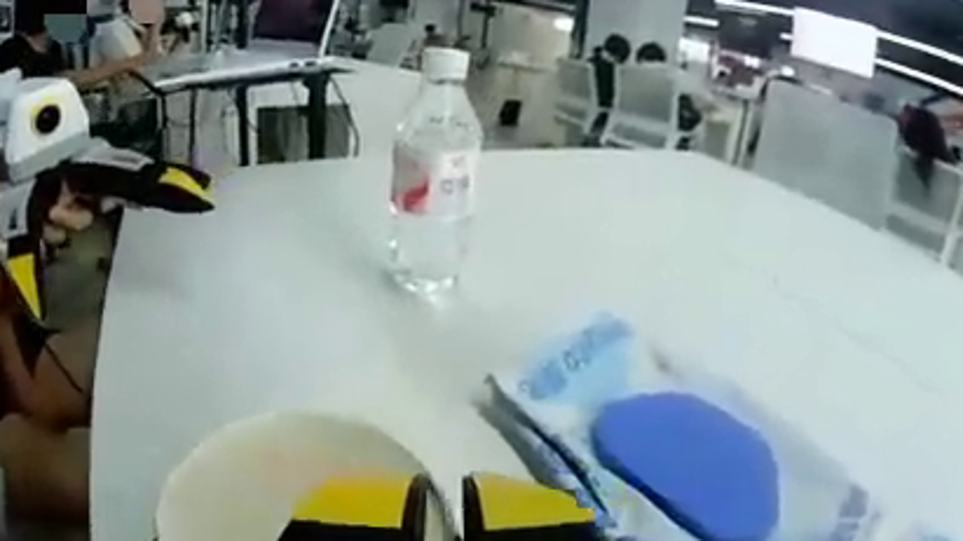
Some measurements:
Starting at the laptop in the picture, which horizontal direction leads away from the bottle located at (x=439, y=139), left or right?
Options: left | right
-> left
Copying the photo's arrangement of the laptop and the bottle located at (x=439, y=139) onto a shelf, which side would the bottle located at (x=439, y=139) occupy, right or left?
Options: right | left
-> right
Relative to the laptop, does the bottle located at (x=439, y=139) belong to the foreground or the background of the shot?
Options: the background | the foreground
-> the foreground
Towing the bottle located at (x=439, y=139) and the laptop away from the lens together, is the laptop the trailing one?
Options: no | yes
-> no
